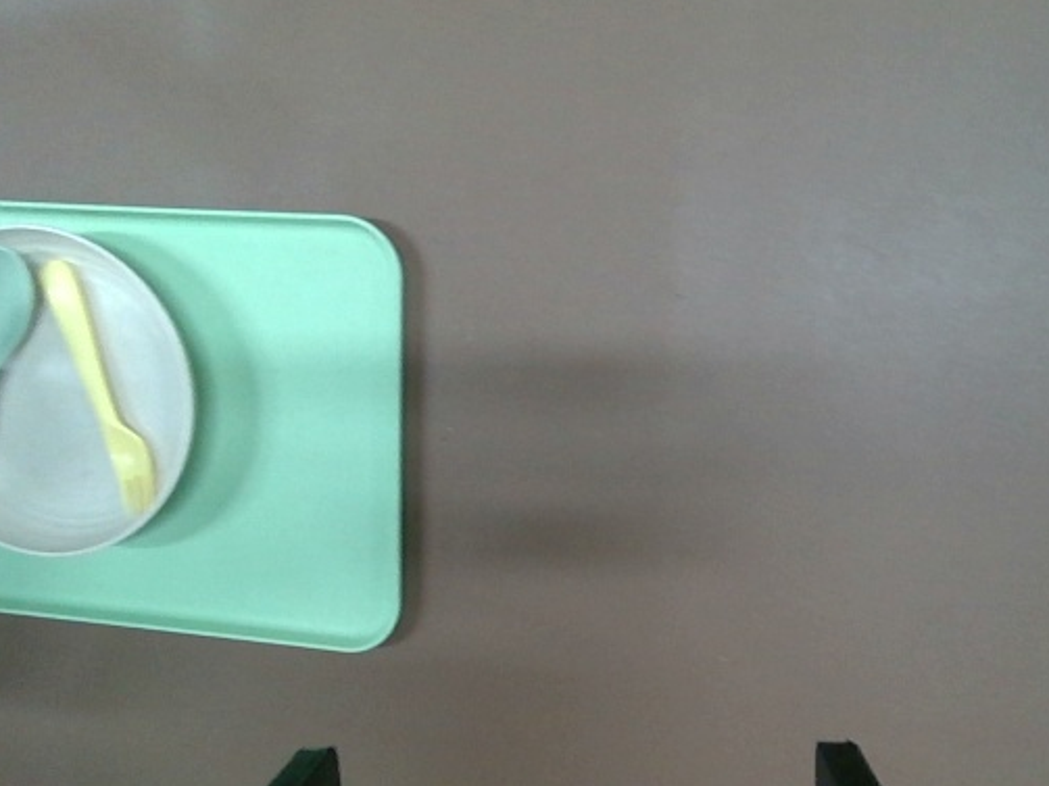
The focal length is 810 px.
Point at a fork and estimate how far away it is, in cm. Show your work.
Pixel: (65, 295)
Edges: (53, 262), (148, 507)
Size in pixels = sqrt((148 - 53)**2 + (507 - 262)**2) = 263 px
Actual size ~ 15.6 cm
Depth = focal length * actual size / size in pixels = 810 * 15.6 / 263 = 48.0 cm
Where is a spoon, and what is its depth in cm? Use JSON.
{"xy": [9, 299], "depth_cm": 48.9}
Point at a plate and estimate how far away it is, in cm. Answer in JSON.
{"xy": [46, 497], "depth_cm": 52.5}
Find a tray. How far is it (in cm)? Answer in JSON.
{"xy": [274, 545], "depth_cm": 51.0}
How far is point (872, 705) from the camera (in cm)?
47.9
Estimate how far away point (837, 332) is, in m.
0.445
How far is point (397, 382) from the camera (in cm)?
48.1
